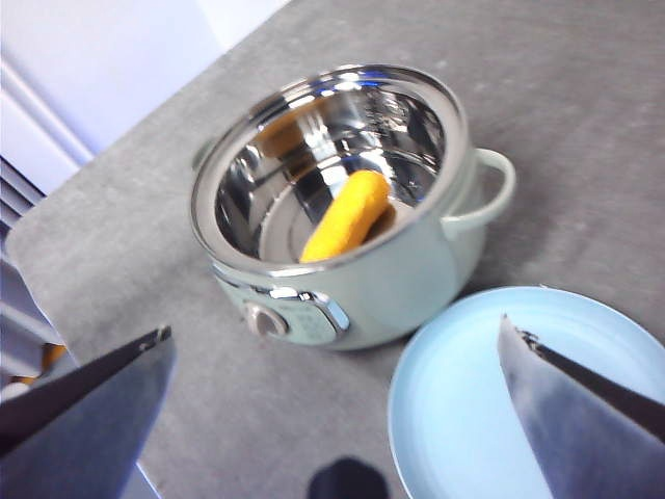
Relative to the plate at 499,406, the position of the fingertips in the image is higher.
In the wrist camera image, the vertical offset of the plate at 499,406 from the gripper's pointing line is 16.4 cm down.
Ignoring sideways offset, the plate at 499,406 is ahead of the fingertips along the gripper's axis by 16.7 cm.
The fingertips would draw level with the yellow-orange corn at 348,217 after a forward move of 26.8 cm.
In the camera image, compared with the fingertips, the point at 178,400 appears lower.
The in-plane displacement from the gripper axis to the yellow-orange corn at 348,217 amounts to 0.7 cm right and 4.9 cm down.
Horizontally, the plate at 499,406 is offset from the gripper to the right.
